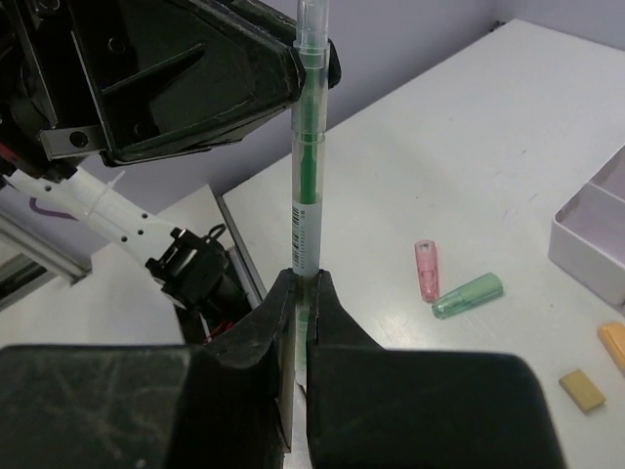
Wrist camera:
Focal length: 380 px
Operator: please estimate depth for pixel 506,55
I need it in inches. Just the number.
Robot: 28.2
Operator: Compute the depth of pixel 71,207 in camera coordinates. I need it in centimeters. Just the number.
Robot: 43.6
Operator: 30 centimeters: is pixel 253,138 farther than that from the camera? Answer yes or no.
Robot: Yes
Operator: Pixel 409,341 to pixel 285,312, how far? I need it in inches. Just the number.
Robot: 15.1
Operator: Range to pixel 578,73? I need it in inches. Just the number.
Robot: 24.6
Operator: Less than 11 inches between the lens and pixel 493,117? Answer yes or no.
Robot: No
